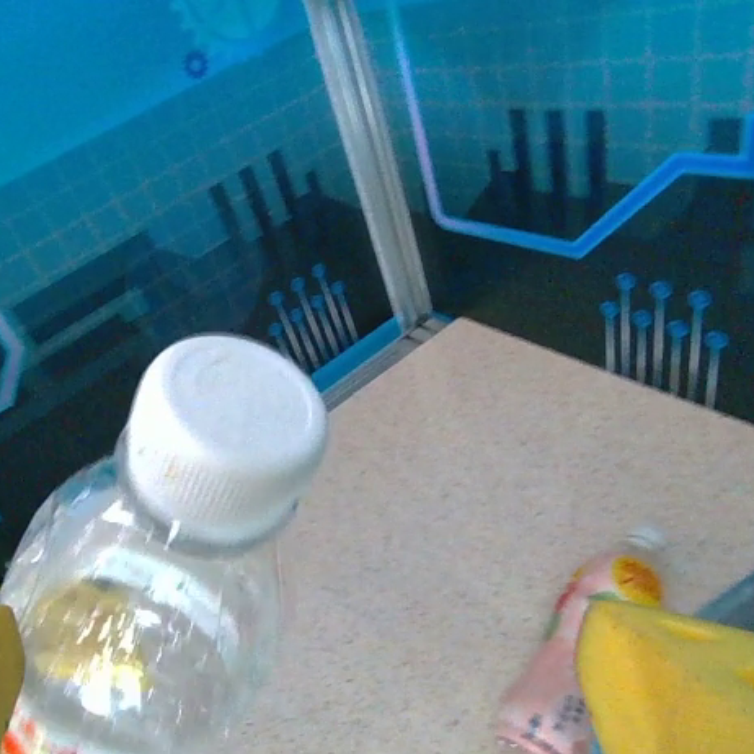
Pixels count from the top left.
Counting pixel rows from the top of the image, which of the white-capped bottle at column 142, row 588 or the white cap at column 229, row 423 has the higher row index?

The white-capped bottle

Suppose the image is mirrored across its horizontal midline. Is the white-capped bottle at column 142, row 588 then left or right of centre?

Left

